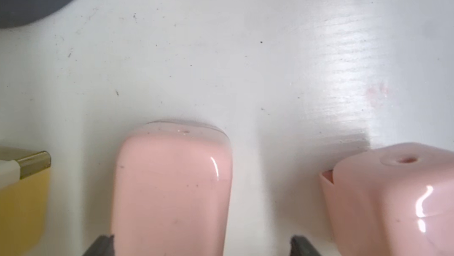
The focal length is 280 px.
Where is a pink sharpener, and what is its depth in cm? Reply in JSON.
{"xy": [173, 162], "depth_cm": 12.1}
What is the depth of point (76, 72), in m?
0.201
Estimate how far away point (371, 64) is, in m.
0.192
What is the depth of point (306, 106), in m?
0.193
